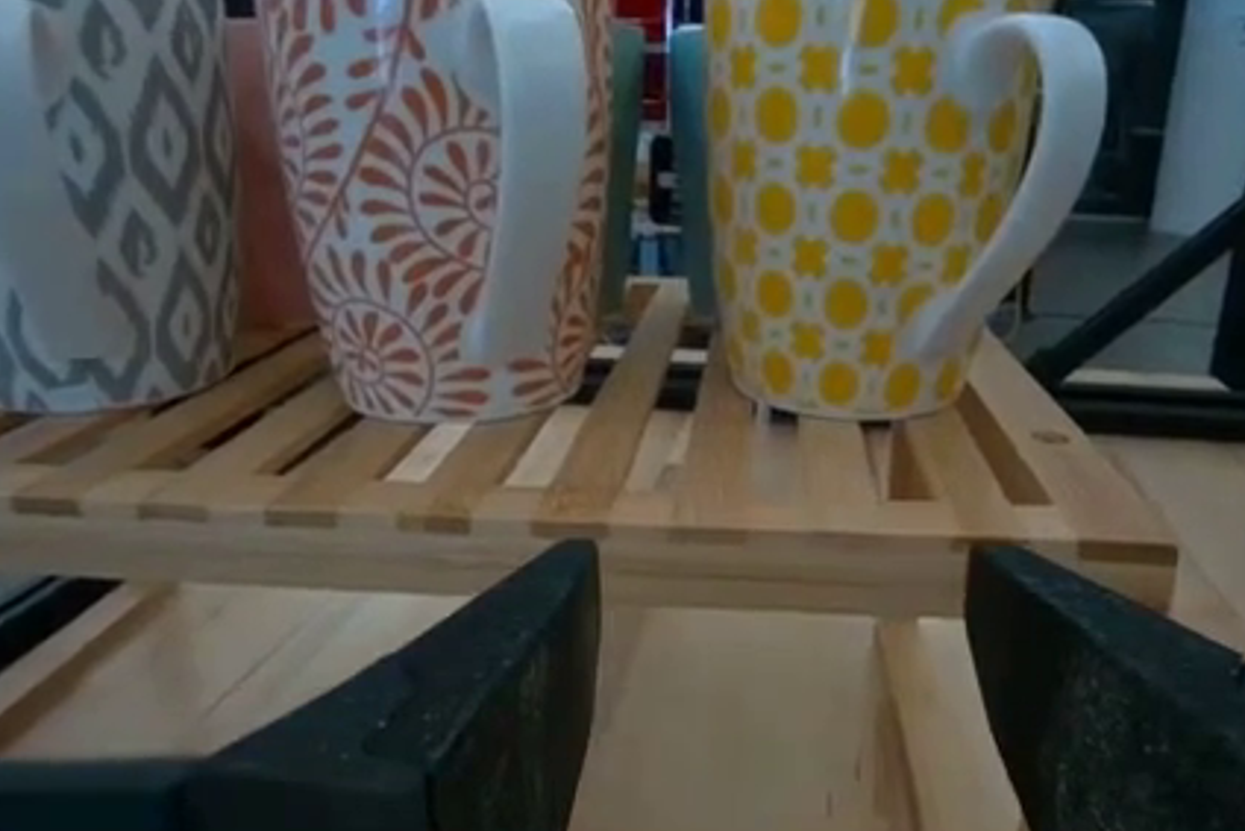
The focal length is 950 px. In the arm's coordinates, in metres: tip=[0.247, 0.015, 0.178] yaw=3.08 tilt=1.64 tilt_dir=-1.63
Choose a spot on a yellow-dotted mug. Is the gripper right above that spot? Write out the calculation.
Yellow-dotted mug: at (870, 168)
Spot straight below the gripper: below the picture
Offset right in the picture ~ 0.021 m
Offset up in the picture ~ 0.116 m
Picture right, in the arm's axes = (cos(yaw), sin(yaw)) = (cos(3.08), sin(3.08)) = (-0.998, 0.062)
Picture up, in the arm's axes = (-sin(yaw), cos(yaw)) = (-0.062, -0.998)
Move = offset right * picture right + offset up * picture up = 0.021 * (-0.998, 0.062) + 0.116 * (-0.062, -0.998) = (-0.028, -0.114) m
New position = tip + move = (0.247, 0.015) + (-0.028, -0.114) = (0.219, -0.099) m
Distance to move = sqrt((-0.028)**2 + (-0.114)**2) = 0.117 m
Lined up (within 0.02 m)? 0.117 >= 0.02, so no
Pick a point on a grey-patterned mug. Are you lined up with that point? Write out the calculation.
Grey-patterned mug: at (48, 157)
Spot straight below the gripper: below the picture
Offset right in the picture ~ -0.156 m
Offset up in the picture ~ 0.110 m
Picture right, in the arm's axes = (cos(yaw), sin(yaw)) = (cos(3.08), sin(3.08)) = (-0.998, 0.062)
Picture up, in the arm's axes = (-sin(yaw), cos(yaw)) = (-0.062, -0.998)
Move = offset right * picture right + offset up * picture up = -0.156 * (-0.998, 0.062) + 0.110 * (-0.062, -0.998) = (0.149, -0.119) m
New position = tip + move = (0.247, 0.015) + (0.149, -0.119) = (0.396, -0.104) m
Distance to move = sqrt(0.149**2 + (-0.119)**2) = 0.191 m
Lined up (within 0.02 m)? 0.191 >= 0.02, so no
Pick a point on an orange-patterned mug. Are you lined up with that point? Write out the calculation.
Orange-patterned mug: at (430, 168)
Spot straight below the gripper: below the picture
Offset right in the picture ~ -0.074 m
Offset up in the picture ~ 0.113 m
Picture right, in the arm's axes = (cos(yaw), sin(yaw)) = (cos(3.08), sin(3.08)) = (-0.998, 0.062)
Picture up, in the arm's axes = (-sin(yaw), cos(yaw)) = (-0.062, -0.998)
Move = offset right * picture right + offset up * picture up = -0.074 * (-0.998, 0.062) + 0.113 * (-0.062, -0.998) = (0.067, -0.117) m
New position = tip + move = (0.247, 0.015) + (0.067, -0.117) = (0.314, -0.102) m
Distance to move = sqrt(0.067**2 + (-0.117)**2) = 0.135 m
Lined up (within 0.02 m)? 0.135 >= 0.02, so no
